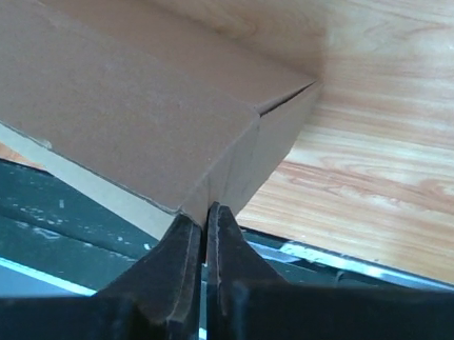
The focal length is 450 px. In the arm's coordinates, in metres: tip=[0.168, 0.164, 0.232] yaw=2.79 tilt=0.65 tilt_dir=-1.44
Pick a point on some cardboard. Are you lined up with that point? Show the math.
Cardboard: pixel (153, 114)
Where the gripper would land if lowered straight down: (295, 99)
Gap right in the image ≈ -0.014 m
Gap up in the image ≈ 0.031 m (as if seen from straight overhead; perspective puts the point's pixel below the landing spot)
Image right, in the arm's axes = (cos(yaw), sin(yaw)) = (cos(2.79), sin(2.79)) = (-0.939, 0.344)
Image up, in the arm's axes = (-sin(yaw), cos(yaw)) = (-0.344, -0.939)
Move = gap right × image right + gap up × image up = -0.014 × (-0.939, 0.344) + 0.031 × (-0.344, -0.939) = (0.002, -0.034) m
Target = tip + move = (0.168, 0.164) + (0.002, -0.034) = (0.170, 0.130) m
Distance to move = √(0.002² + (-0.034)²) = 0.034 m
Lined up (within 0.02 m)? 0.034 ≥ 0.02, so no
